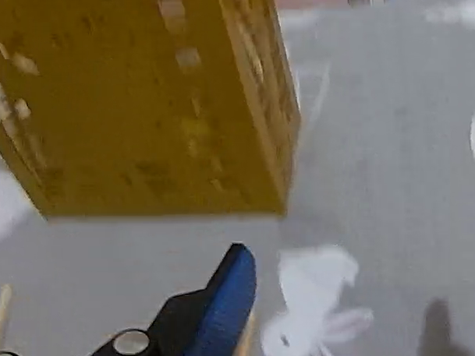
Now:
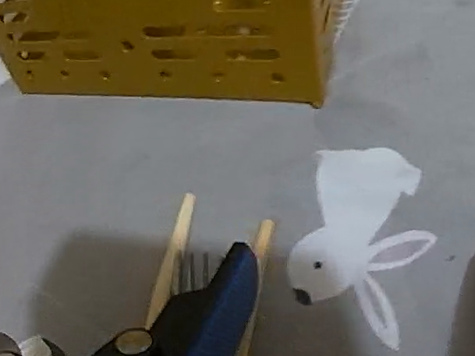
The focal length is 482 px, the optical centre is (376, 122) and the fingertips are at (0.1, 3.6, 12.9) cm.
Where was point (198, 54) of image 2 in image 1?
[182, 183]
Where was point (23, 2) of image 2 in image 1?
[35, 144]
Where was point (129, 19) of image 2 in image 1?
[124, 159]
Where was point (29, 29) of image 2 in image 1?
[45, 167]
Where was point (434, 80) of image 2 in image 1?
[374, 182]
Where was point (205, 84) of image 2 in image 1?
[191, 205]
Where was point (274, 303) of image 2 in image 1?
out of view
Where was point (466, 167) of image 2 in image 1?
[400, 253]
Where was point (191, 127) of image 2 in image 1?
[184, 239]
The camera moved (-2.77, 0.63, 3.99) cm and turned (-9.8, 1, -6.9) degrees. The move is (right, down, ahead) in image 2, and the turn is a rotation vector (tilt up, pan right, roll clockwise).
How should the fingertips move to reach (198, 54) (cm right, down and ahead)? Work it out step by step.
Same point in image 1: (182, 183)
Lens distortion: too large to triangulate
Depth by eye ≈ 16.2 cm
Right of the camera ≈ -6.3 cm
Down from the camera ≈ -2.4 cm
From the fingertips = (right, down, depth) − fingertips = (-6.3, -2.4, 16.2) − (0.1, 3.6, 12.9) = (-6.4, -6.0, 3.3) cm
Between the fingers? no
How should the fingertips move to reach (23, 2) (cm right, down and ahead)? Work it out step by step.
Same point in image 1: (35, 144)
Lens distortion: too large to triangulate
Depth by eye ≈ 14.5 cm
Right of the camera ≈ -13.7 cm
Down from the camera ≈ -4.6 cm
From the fingertips = (right, down, depth) − fingertips = (-13.7, -4.6, 14.5) − (0.1, 3.6, 12.9) = (-13.8, -8.2, 1.6) cm
Between the fingers? no
